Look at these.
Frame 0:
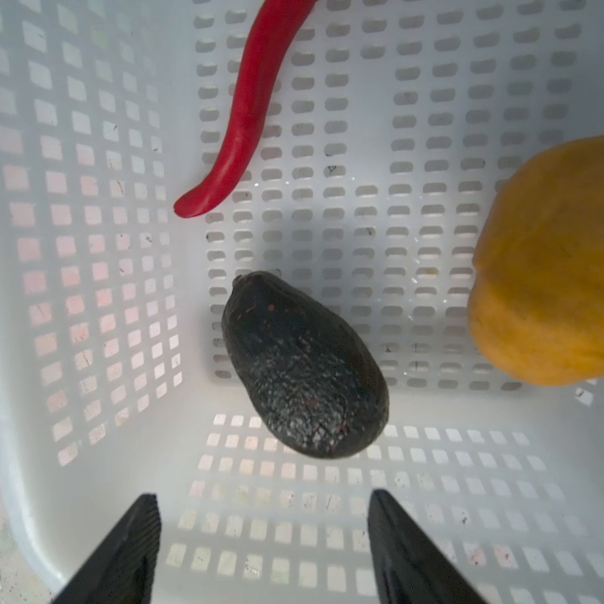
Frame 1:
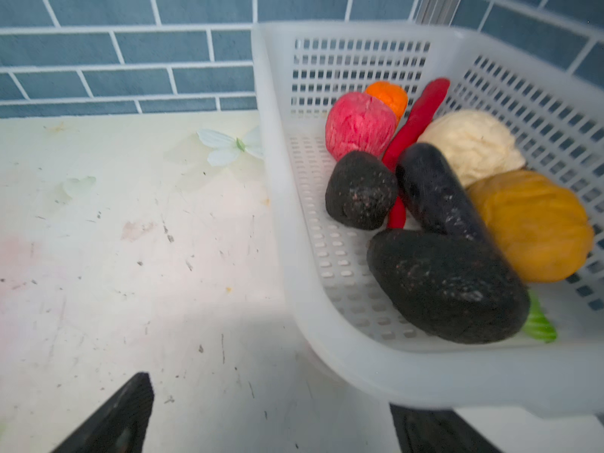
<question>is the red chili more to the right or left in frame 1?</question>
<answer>Right</answer>
